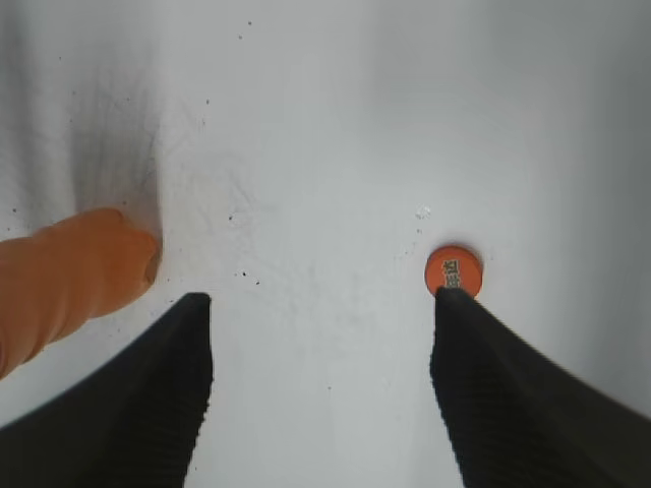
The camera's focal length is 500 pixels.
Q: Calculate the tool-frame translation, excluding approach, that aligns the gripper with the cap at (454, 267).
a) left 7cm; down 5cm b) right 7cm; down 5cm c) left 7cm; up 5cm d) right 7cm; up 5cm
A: b
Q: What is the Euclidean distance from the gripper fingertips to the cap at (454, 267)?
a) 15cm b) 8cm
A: a
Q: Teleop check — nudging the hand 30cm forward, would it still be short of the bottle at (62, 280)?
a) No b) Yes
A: a
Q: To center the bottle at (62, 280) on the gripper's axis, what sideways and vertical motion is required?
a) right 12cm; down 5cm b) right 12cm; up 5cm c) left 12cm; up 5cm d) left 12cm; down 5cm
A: d
